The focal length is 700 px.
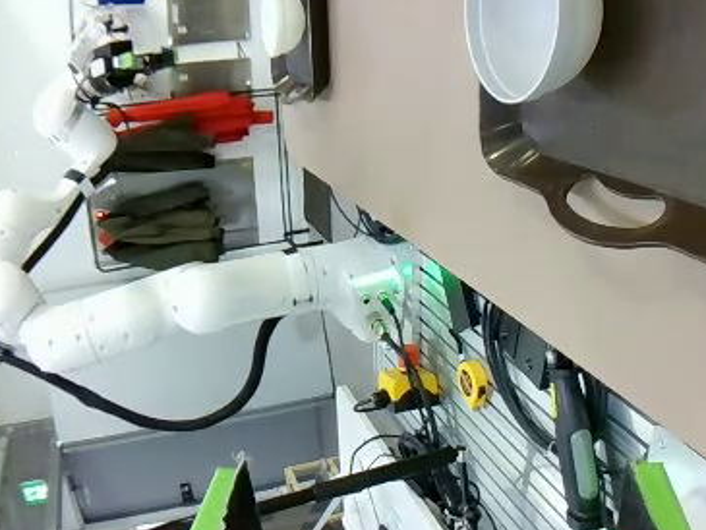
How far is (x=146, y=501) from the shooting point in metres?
5.399

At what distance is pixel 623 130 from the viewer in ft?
1.270

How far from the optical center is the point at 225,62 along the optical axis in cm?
425.1

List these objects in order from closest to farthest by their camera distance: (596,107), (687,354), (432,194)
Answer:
(687,354) < (596,107) < (432,194)

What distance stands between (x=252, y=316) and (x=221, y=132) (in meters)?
3.470

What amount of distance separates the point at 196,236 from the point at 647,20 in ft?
14.611

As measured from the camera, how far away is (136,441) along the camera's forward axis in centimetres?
526.2

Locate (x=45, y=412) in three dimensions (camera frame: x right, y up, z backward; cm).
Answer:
(-227.1, -105.5, -472.1)

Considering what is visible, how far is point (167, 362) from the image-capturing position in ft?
15.949

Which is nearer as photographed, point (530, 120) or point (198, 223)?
point (530, 120)

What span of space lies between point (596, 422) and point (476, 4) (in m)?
0.457

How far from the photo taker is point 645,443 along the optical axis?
2.045ft

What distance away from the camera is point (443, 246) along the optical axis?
2.207 feet

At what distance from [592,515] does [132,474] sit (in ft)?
17.342

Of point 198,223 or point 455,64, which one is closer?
point 455,64

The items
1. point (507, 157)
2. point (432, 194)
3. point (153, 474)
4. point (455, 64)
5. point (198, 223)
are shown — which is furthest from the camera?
point (153, 474)

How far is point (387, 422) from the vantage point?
1266 mm

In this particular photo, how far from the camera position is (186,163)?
4.430 meters

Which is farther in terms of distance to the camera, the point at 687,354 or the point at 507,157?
the point at 507,157

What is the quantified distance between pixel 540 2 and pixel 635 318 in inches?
8.22

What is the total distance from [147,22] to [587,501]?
413.5 cm

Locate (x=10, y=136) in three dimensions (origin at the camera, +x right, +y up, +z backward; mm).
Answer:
(-2174, 816, -4024)

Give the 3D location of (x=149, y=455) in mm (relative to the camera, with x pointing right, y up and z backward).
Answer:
(-1649, -1505, -5320)
